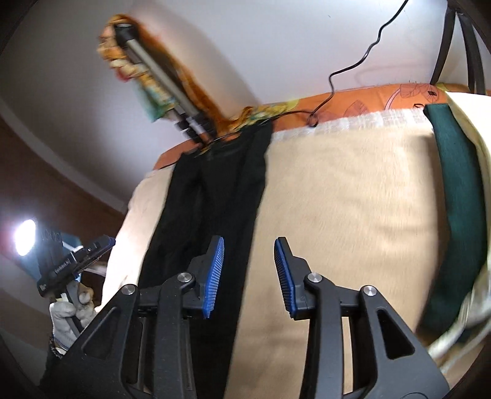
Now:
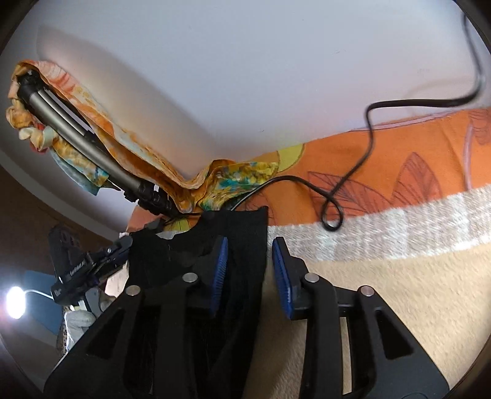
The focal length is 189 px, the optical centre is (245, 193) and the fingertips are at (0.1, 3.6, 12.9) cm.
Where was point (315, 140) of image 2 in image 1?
[306, 97]
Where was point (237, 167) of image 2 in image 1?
[262, 108]
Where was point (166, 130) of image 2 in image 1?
[222, 82]
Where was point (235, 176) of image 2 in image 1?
[260, 114]
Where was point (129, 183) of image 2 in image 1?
[189, 111]
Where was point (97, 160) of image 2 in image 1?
[173, 91]
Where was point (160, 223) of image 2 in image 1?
[198, 149]
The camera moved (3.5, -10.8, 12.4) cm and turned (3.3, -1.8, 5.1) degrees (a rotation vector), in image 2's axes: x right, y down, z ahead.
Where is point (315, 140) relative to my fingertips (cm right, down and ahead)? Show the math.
In image 1: (306, 97)
Lens distortion: too large to triangulate
Depth by eye ≈ 16.2 cm
Right of the camera ≈ 6.5 cm
Down from the camera ≈ -5.0 cm
Offset = (right, down, depth) − fingertips = (6.5, -5.0, 16.2) − (0.1, 3.6, 12.9) = (6.4, -8.6, 3.3) cm
Between the fingers? no
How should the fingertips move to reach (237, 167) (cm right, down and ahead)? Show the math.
In image 1: (262, 108)
Lens distortion: too large to triangulate
Depth by eye ≈ 19.8 cm
Right of the camera = (x − centre x) × depth / focal length = (237 − 245) × 19.8 / 189 = -0.8 cm
Down from the camera = (y − centre y) × depth / focal length = (167 − 193) × 19.8 / 189 = -2.7 cm
Offset = (right, down, depth) − fingertips = (-0.8, -2.7, 19.8) − (0.1, 3.6, 12.9) = (-0.9, -6.3, 6.9) cm
Between the fingers? no
